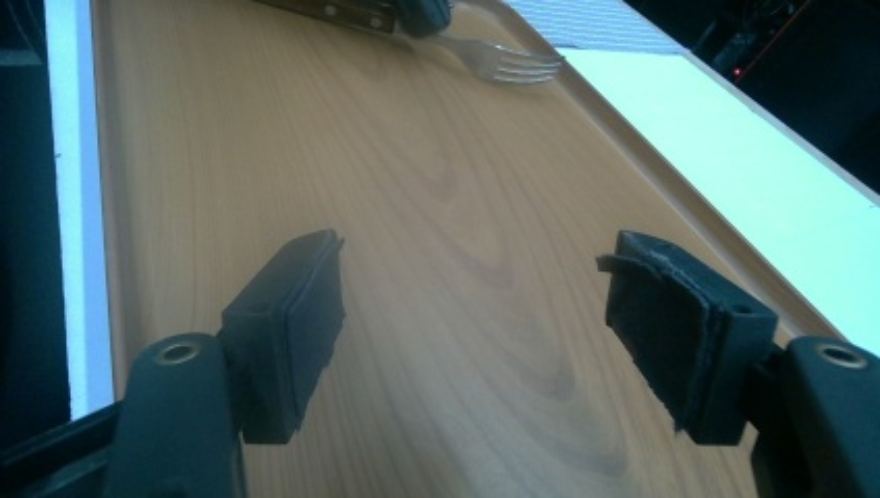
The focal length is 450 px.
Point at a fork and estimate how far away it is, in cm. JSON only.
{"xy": [499, 65], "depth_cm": 27.9}
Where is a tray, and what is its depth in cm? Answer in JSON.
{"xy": [291, 125], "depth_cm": 20.1}
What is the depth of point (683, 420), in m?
0.079
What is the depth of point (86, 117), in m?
0.169
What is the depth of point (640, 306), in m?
0.092
